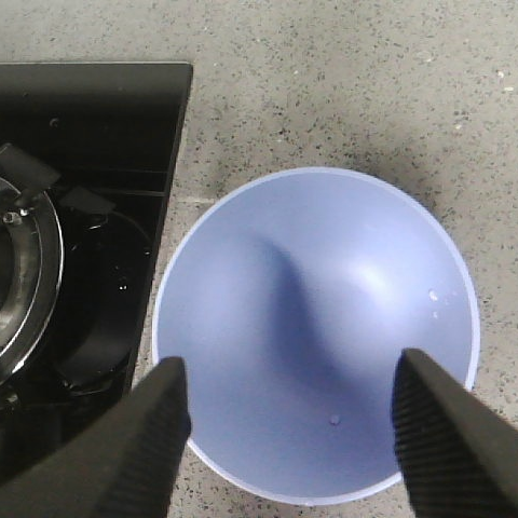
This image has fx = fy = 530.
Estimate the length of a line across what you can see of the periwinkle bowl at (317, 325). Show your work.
Physical size ~ 14.6 cm
Edge pixels: (209, 468), (413, 200)
Size in pixels = sqrt((413 - 209)**2 + (468 - 200)**2) = 337 px
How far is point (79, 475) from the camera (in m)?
0.071
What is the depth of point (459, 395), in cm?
9.2
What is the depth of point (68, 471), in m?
0.072
